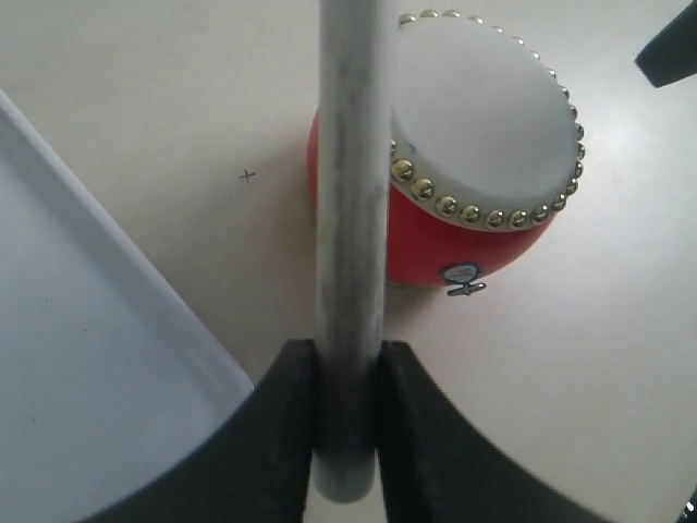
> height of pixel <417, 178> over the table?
3.9 in.
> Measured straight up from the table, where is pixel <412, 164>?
4.0 in.
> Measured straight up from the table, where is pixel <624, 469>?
0.0 in.
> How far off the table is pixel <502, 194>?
4.1 in.
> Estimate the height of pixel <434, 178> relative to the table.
4.0 in.
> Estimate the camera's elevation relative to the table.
11.0 in.
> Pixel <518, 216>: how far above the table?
3.9 in.
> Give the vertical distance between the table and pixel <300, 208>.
0.0 in.
